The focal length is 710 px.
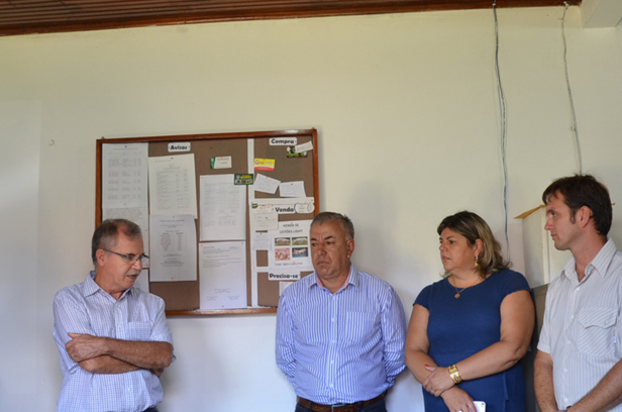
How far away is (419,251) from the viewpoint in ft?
11.7

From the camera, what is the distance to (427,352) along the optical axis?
300cm

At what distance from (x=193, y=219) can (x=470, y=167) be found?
144cm

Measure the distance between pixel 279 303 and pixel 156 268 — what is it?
693 mm

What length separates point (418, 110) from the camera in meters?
3.68

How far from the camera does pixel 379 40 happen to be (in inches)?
148

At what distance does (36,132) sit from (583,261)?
284 centimetres

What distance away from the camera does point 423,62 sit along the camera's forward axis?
12.2 ft

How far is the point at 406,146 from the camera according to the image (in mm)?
3651

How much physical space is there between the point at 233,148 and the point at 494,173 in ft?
4.41

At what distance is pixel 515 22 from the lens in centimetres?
373

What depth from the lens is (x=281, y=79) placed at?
377 centimetres

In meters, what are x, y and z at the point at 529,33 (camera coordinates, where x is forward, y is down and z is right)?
(3.72, -0.90, 1.15)

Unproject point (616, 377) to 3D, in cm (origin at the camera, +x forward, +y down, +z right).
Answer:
(231, 58, 103)

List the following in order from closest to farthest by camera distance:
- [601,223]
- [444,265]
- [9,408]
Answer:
1. [601,223]
2. [444,265]
3. [9,408]

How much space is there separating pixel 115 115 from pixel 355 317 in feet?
5.66

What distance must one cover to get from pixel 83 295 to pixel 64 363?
28 centimetres

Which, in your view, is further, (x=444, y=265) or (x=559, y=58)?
(x=559, y=58)

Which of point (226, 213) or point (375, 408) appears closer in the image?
point (375, 408)

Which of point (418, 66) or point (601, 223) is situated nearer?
point (601, 223)

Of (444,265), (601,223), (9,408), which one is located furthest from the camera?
(9,408)

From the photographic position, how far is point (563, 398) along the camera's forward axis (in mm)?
2461

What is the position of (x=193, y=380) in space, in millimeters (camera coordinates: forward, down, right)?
(3543, 876, -589)
